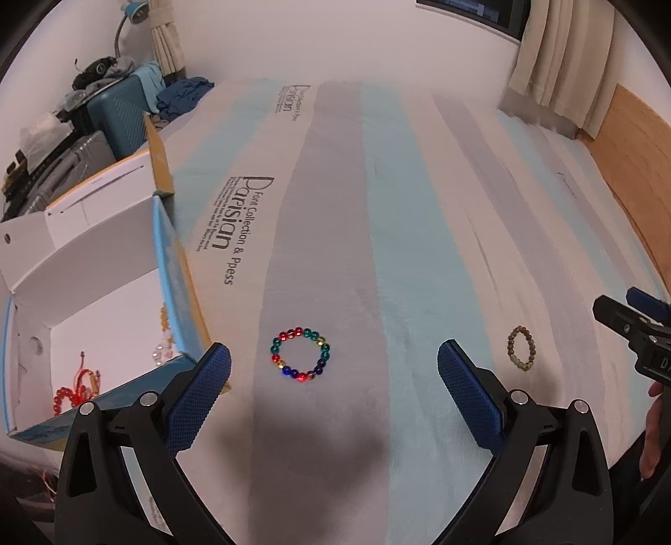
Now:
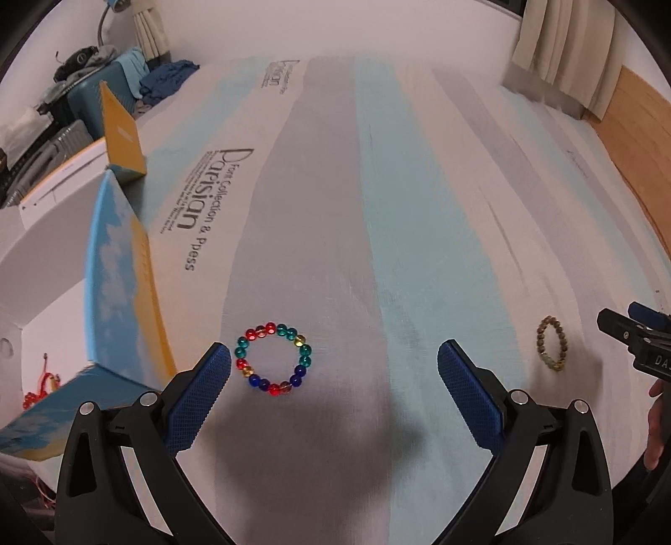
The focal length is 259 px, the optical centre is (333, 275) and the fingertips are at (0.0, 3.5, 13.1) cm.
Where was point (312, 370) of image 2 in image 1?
[330, 363]
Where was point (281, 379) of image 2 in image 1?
[307, 369]
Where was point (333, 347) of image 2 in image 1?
[346, 346]
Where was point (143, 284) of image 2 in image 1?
[190, 294]
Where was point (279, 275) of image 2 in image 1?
[304, 290]
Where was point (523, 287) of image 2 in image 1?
[497, 301]
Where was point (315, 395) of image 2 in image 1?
[332, 383]
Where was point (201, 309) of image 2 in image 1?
[241, 316]
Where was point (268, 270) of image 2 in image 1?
[295, 286]
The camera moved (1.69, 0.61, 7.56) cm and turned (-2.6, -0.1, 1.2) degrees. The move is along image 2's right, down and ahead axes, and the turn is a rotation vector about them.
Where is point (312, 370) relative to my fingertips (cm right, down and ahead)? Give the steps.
Same point in image 1: (330, 363)
Lens distortion: too large to triangulate
Depth ~ 20.4 cm
Right of the camera ~ -1.7 cm
Down from the camera ~ 7.9 cm
From the fingertips = (right, down, depth) - fingertips = (-1.7, 7.9, 20.4) - (0.0, 3.5, 13.1) = (-1.7, 4.4, 7.3) cm
Between the fingers? no
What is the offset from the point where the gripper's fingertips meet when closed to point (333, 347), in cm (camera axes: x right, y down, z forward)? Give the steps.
Same point in image 1: (346, 346)
Lens distortion: small
Corrected for the turn = (346, 346) rotated by (2.6, 0.1, -1.2) degrees = (348, 333)
Disparity in x = 348 - 333 = 15 px
Pixels from centre = 348 - 333 = 15 px
Depth = (focal length * move right - pixels from centre * move ahead) / disparity = (259 * 1.69 - 15 * 7.56) / 15 = (437.71 - 113.4) / 15 = 324.31 / 15 = 21.6 cm
Right of the camera ~ 0.0 cm
Down from the camera ~ 6.2 cm
From the fingertips = (right, down, depth) - fingertips = (0.0, 6.2, 21.6) - (0.0, 3.5, 13.1) = (0.0, 2.7, 8.5) cm
Between the fingers? no
